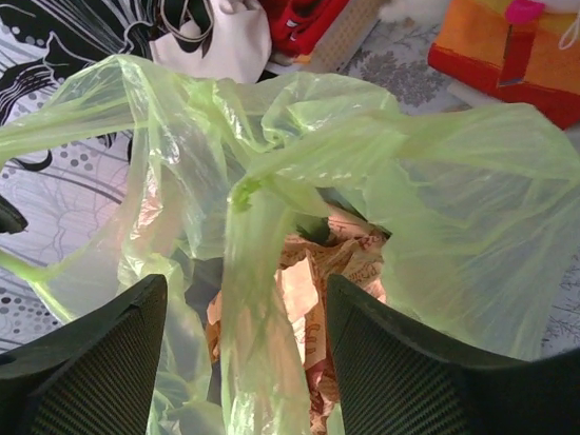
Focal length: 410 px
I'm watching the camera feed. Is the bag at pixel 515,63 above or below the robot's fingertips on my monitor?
Above.
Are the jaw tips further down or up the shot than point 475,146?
Down.
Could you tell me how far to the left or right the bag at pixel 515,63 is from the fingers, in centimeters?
Right by 27.8 centimeters.
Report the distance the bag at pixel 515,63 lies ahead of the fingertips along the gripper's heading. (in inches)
12.3 inches.
